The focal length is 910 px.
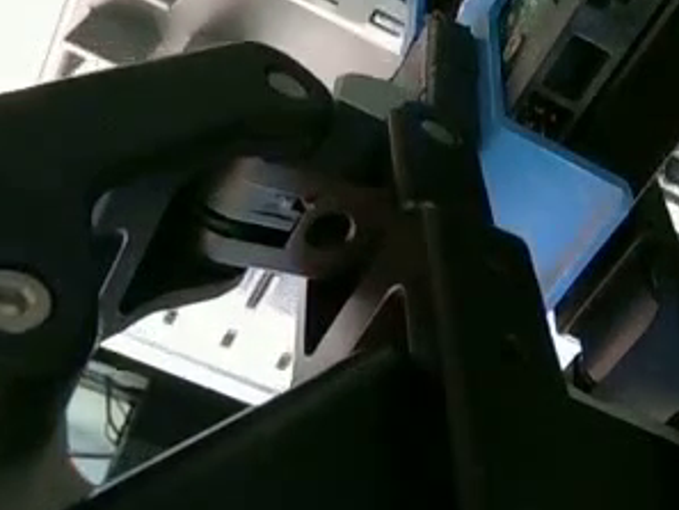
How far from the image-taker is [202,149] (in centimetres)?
9.7

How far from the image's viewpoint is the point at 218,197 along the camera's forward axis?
0.347ft

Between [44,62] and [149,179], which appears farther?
[44,62]

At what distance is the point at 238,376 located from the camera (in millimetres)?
635

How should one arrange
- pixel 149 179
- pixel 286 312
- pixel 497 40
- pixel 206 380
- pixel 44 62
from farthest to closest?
pixel 206 380 → pixel 286 312 → pixel 44 62 → pixel 497 40 → pixel 149 179

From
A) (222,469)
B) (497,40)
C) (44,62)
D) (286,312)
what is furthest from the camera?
(286,312)

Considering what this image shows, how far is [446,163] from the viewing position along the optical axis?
109mm

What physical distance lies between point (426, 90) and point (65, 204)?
64mm

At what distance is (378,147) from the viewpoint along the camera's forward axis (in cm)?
11.5

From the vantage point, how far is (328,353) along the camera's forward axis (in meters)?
0.105

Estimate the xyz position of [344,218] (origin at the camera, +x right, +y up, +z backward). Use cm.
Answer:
(0.1, 0.5, -11.2)

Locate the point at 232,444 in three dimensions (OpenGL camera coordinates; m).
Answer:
(-0.008, -0.014, -0.072)

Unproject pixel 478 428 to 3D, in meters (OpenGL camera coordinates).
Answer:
(0.011, -0.014, -0.073)

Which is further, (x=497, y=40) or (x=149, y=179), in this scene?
(x=497, y=40)

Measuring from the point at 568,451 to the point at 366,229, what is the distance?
4.5 cm

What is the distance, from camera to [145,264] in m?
0.104

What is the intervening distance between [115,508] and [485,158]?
8.2cm

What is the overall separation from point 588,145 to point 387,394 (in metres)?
0.072

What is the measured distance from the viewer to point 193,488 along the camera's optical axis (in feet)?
0.221

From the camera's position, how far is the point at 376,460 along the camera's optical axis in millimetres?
75

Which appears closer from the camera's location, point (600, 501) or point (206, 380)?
point (600, 501)

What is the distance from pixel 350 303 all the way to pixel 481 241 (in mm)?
19
